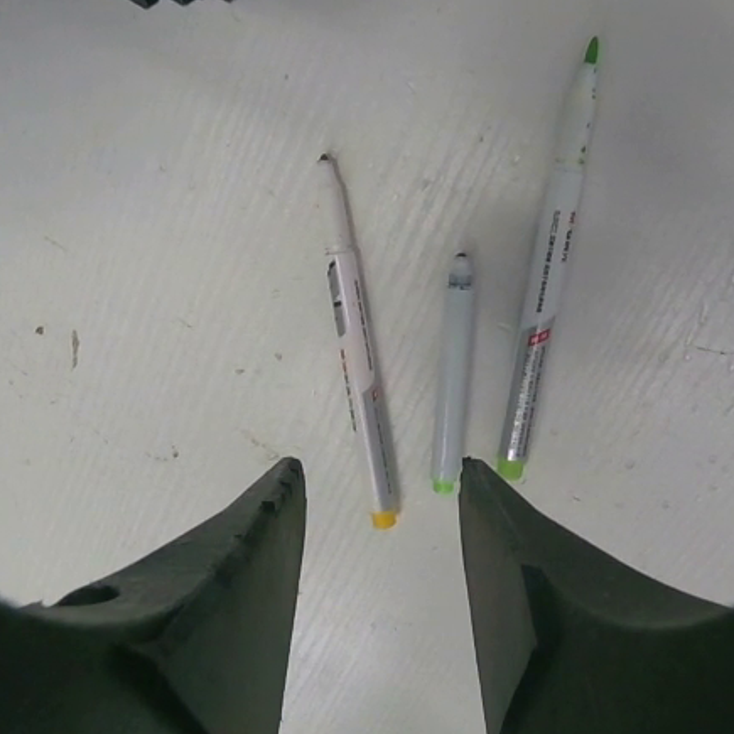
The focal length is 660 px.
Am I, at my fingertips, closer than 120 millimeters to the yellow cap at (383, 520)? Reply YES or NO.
YES

